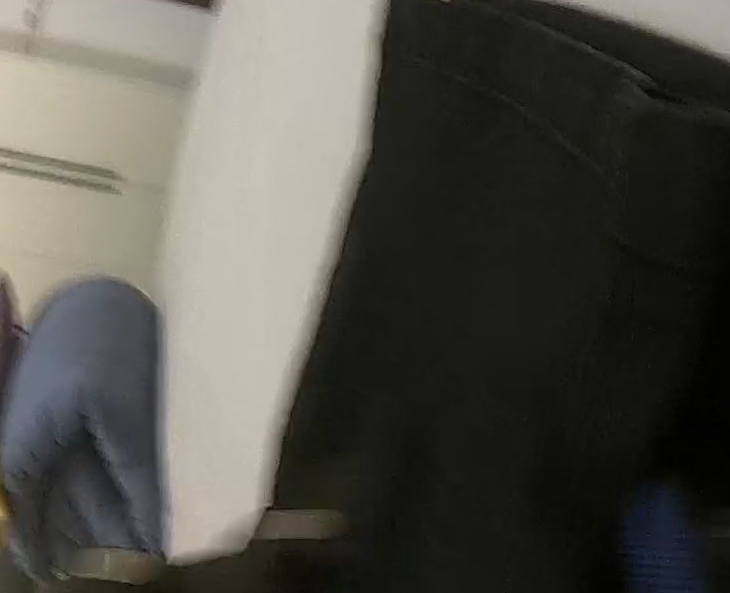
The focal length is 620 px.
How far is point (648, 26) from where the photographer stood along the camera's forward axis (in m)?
0.152

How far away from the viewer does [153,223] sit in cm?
312.9

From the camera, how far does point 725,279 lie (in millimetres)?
101

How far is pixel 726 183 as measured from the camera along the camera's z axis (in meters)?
0.098

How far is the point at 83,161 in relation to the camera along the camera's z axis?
2.921 m
